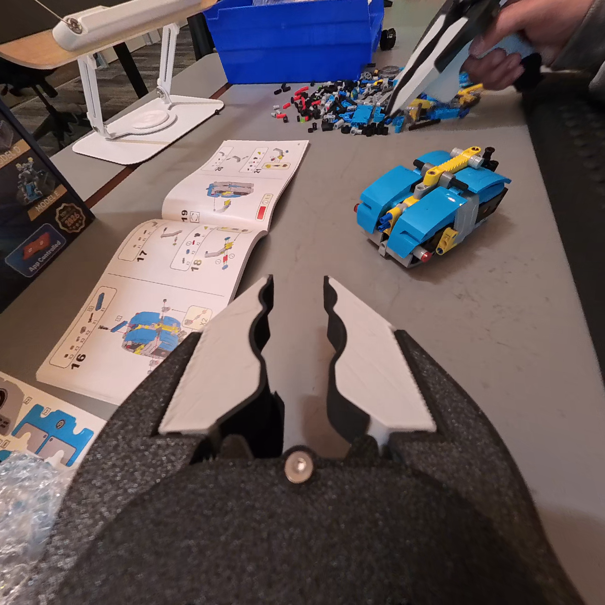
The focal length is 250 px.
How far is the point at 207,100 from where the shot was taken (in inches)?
18.52

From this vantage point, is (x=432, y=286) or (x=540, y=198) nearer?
(x=432, y=286)

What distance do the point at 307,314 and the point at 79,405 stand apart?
0.175m

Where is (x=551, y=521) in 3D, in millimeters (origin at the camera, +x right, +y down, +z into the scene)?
(123, 108, 125)

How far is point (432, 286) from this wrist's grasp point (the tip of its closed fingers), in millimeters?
120

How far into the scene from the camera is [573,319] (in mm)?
180

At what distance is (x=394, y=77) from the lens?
1.443ft

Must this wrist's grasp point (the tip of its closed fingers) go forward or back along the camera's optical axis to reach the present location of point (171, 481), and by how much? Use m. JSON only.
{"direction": "back", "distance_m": 0.103}

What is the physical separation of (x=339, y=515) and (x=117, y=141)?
1.835 ft

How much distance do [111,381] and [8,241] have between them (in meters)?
0.172

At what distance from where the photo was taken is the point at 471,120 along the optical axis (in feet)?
1.144

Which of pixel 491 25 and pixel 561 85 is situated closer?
pixel 491 25

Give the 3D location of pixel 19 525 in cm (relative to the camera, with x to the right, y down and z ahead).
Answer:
(-13.0, 10.2, 11.6)

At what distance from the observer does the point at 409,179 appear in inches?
7.80

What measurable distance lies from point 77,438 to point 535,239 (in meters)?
0.387

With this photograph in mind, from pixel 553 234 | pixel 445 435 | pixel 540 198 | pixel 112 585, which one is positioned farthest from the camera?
pixel 540 198

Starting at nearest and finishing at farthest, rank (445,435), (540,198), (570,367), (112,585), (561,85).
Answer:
(112,585) → (445,435) → (570,367) → (540,198) → (561,85)

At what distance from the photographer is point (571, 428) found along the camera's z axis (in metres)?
0.145

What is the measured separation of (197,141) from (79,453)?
415mm

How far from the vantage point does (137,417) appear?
0.064 m

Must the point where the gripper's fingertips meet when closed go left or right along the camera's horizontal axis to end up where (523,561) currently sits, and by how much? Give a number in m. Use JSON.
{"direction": "right", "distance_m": 0.035}

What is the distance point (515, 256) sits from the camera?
0.710 ft

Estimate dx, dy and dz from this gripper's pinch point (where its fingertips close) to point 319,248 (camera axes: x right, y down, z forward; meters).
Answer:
(0.016, -0.038, 0.091)

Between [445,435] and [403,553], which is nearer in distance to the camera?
[403,553]

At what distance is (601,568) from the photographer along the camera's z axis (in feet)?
0.378

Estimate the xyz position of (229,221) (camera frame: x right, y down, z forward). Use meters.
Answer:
(-0.076, -0.085, 0.266)

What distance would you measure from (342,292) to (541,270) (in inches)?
7.77
